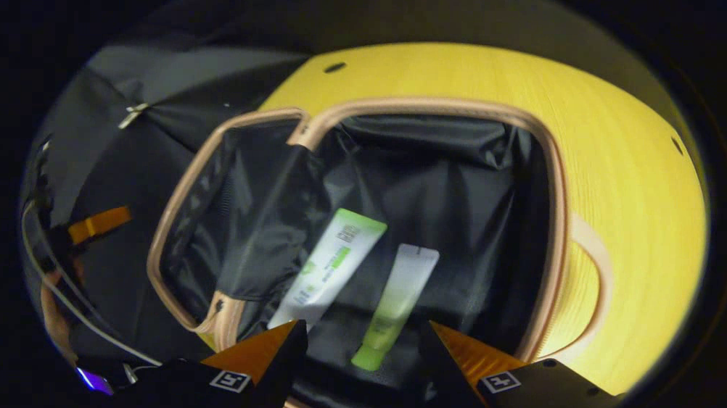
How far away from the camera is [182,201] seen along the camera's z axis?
0.854ft

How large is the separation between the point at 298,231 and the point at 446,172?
155mm

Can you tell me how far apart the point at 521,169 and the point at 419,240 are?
121 millimetres

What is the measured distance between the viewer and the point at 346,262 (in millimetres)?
196

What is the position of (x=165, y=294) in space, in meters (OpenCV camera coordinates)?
(-0.258, 0.121, 0.194)

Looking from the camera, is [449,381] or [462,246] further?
[462,246]

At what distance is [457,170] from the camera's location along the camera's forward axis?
0.210 meters

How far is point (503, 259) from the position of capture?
15.9 cm

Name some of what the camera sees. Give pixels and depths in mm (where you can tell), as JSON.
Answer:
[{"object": "white-green tube", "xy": [330, 265], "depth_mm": 196}, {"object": "pale tube", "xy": [398, 299], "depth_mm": 174}, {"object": "suitcase", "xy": [549, 204], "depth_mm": 126}, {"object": "yellow table", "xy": [633, 182]}]

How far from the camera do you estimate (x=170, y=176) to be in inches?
19.20

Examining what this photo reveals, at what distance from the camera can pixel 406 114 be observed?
0.669 feet

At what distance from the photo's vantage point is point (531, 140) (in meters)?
0.153

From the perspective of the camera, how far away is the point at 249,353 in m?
0.082

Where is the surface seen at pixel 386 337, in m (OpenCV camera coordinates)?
(0.020, 0.126, 0.164)

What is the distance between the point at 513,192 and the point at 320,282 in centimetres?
19.7

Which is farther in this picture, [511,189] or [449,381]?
[511,189]

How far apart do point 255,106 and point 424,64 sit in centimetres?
41.9
